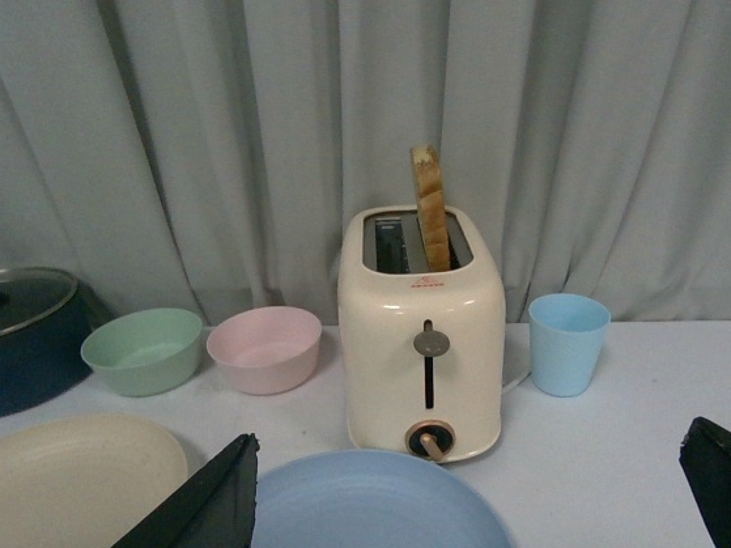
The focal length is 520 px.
Is the light blue plate at (370,539) found to the left or right of the light blue cup in this wrist-cam image? -> left
Imagine someone sliding the cream plate at (76,480) over to the light blue cup. Right or left, in the image? -> right
Quick one: the light blue cup wider than 35 mm? -> yes
In the picture, is the cream plate at (76,480) further left or further right than the toaster? -> left
Up or down: where is the toaster in the image relative to the light blue plate at (370,539)? -> up
